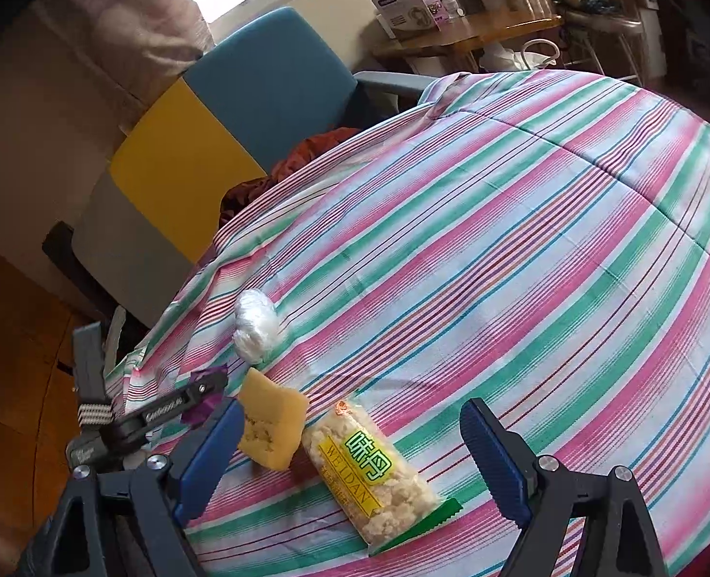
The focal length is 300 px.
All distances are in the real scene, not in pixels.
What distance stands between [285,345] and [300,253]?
0.113m

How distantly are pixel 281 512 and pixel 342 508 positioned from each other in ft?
0.218

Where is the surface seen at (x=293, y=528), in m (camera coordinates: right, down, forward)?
(-0.045, 0.171, 0.159)

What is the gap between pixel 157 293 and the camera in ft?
2.980

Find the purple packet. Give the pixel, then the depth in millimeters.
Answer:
[200,406], 221 millimeters

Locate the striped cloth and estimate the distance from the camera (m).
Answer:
(522, 268), 0.189 m

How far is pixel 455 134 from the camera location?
0.315 m

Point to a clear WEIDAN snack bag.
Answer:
(372, 471)

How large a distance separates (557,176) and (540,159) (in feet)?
0.110

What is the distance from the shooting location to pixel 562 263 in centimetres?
17.4

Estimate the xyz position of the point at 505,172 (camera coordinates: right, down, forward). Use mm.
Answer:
(143, -114, 244)

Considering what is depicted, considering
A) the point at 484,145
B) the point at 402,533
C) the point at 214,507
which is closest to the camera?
the point at 402,533

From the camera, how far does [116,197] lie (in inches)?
27.65

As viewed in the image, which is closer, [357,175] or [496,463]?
[496,463]

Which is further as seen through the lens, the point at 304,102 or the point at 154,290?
the point at 154,290

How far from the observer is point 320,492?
169 mm

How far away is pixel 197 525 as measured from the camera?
0.626ft

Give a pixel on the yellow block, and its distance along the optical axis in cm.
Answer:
(270, 428), 17.4 cm

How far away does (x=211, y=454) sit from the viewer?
7.5cm

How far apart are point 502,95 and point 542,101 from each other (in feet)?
0.206

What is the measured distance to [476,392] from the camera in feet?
0.526
